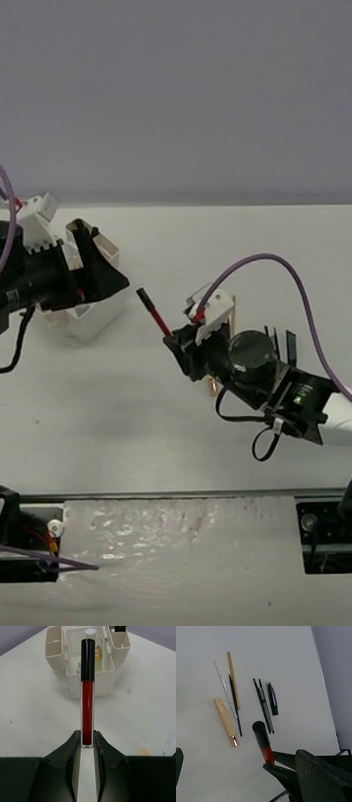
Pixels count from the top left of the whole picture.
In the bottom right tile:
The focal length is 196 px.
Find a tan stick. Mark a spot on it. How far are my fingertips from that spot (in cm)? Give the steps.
Where the fingertips would meet: pixel (238, 752), depth ≈ 14.9 cm
Tan stick: pixel (224, 722), depth ≈ 47.0 cm
Ahead = object depth − fingertip depth = 47.0 − 14.9 = 32.1 cm
Right of the fingertips ≈ -4.4 cm
Down from the fingertips ≈ -3.5 cm
Distance = √(ahead² + right² + down²) = √(32.1² + (-4.4)² + (-3.5)²) = 32.6 cm
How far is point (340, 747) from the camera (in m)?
0.825
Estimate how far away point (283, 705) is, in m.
0.606
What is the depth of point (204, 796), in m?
0.435
